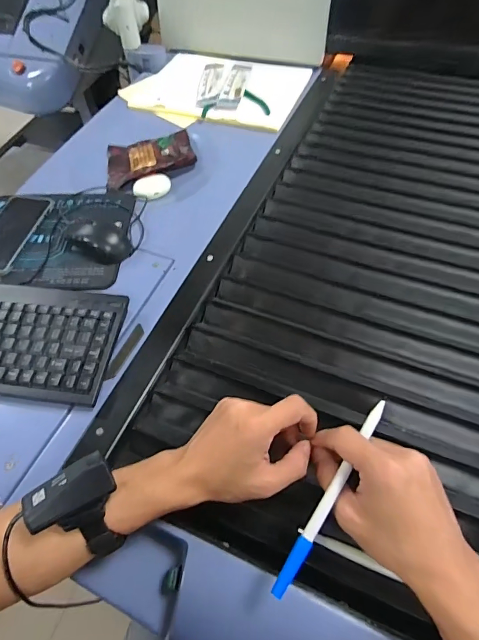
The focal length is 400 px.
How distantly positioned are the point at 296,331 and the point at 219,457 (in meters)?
0.229

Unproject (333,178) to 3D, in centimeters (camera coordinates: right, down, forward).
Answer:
(15.4, -23.1, 69.9)

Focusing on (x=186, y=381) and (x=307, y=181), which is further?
(x=307, y=181)

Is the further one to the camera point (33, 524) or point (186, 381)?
point (186, 381)

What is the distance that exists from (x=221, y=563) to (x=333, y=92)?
33.41 inches

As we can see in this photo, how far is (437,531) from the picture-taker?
277 millimetres

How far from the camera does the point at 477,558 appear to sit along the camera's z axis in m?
0.281

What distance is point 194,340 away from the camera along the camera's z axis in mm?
487

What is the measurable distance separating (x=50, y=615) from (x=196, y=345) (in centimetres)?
106.6

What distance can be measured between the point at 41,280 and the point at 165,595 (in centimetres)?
41.8

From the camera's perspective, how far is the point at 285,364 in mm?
471

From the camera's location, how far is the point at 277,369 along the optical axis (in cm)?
46.9

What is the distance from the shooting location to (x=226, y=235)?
59.1 centimetres

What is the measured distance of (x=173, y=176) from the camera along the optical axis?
27.79 inches

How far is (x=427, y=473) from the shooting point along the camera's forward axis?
28.9cm

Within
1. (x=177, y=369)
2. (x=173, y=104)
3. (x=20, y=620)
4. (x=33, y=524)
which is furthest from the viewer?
(x=20, y=620)

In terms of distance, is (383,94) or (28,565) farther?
(383,94)

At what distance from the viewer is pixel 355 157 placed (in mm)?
718

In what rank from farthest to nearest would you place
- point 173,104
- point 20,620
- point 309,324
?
1. point 20,620
2. point 173,104
3. point 309,324

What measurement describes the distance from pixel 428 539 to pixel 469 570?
34 mm

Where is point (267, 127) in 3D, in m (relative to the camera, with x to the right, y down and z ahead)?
(0.047, -0.343, 0.757)

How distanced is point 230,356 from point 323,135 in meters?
0.476

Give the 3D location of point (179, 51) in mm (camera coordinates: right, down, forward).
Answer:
(-142, -610, 958)
